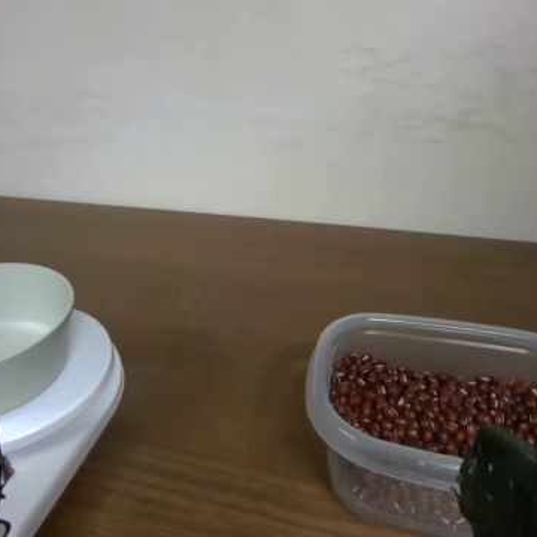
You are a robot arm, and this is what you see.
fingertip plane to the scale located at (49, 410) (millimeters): 152
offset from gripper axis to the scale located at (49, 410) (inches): 4 left, then 5 down
